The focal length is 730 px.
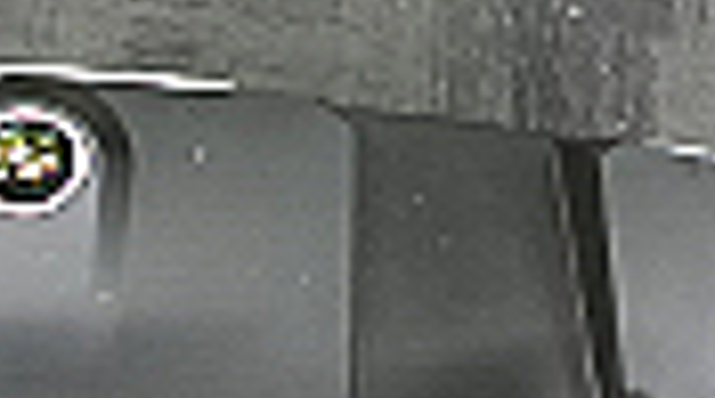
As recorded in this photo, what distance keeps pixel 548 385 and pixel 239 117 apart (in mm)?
275

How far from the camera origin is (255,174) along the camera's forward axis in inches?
17.33

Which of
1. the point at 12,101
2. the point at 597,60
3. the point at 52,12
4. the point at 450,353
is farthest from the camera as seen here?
the point at 597,60

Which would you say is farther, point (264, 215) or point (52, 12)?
point (52, 12)

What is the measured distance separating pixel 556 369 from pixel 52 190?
33.6cm

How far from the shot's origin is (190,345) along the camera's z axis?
0.409 m

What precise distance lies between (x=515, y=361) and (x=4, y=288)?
1.007ft

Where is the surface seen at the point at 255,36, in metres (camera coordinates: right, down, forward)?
(-0.098, -0.161, 0.737)

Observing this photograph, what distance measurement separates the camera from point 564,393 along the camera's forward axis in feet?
1.651

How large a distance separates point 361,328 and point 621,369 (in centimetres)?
18.7

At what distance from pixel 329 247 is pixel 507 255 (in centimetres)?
14.4

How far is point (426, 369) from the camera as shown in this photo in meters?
0.477

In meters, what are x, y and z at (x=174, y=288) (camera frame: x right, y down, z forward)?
(-0.095, 0.047, 0.413)

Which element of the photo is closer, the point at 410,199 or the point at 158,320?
the point at 158,320

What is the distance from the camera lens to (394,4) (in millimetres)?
790

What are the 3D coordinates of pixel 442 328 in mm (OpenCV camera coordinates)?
(58, 86, 487)

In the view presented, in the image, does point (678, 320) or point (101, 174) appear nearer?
point (101, 174)

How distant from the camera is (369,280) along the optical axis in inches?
18.84

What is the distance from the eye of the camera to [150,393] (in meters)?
0.399

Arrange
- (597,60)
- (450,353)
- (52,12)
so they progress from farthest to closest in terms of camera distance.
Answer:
(597,60), (52,12), (450,353)

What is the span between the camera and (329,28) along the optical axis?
2.498 ft

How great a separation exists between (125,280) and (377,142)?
0.626ft

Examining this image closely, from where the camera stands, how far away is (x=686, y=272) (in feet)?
1.725
